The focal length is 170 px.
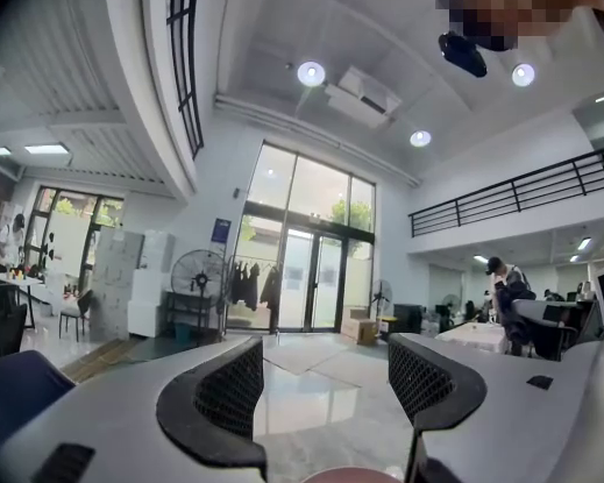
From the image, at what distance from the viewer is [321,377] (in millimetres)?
1837

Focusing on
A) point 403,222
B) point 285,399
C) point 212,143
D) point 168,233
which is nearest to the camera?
point 285,399

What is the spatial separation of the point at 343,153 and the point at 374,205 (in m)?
1.79

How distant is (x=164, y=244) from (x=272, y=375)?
2.59m

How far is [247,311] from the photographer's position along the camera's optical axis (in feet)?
11.11

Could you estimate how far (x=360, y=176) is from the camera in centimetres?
499.2

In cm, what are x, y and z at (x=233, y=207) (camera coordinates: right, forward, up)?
(-137.7, 347.6, 67.7)

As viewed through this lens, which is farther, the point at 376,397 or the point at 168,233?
the point at 168,233

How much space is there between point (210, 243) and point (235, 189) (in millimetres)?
1200

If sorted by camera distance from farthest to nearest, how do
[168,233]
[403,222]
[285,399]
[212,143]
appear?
1. [403,222]
2. [212,143]
3. [168,233]
4. [285,399]

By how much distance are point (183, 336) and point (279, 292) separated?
190.2 cm

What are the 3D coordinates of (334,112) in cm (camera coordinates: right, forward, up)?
(79.1, 423.7, 356.9)

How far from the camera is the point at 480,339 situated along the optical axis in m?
0.96

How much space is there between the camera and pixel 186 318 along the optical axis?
2.67m

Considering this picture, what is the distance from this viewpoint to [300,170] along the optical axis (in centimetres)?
441.7

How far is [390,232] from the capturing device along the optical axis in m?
4.74

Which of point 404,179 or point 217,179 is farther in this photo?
point 404,179

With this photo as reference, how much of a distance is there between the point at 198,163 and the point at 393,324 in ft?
17.85

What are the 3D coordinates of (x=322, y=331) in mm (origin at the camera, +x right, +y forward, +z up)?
(454, 3831, -2107)

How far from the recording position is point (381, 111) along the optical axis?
9.611 feet

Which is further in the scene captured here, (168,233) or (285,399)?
(168,233)

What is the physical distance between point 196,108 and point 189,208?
178.1cm

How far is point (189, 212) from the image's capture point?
3151mm
